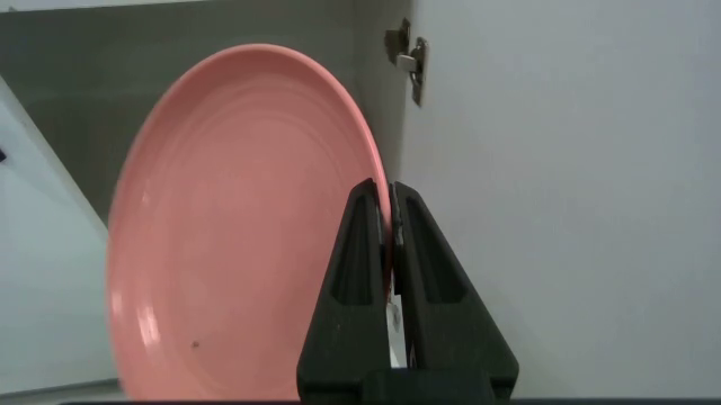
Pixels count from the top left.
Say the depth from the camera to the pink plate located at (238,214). ~0.166 meters
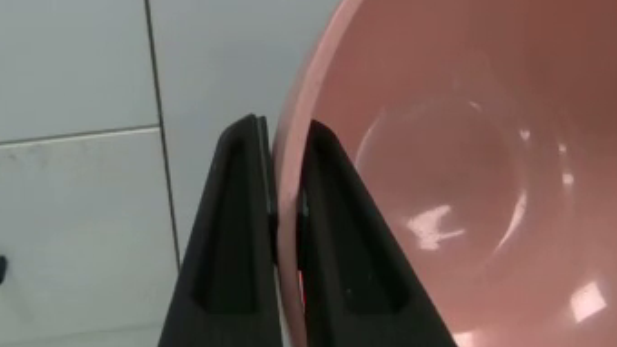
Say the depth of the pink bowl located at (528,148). ~0.180 meters
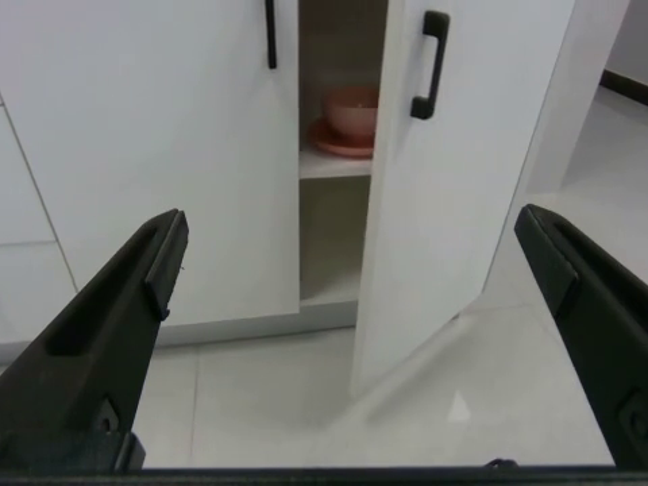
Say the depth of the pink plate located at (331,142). ~0.801 meters
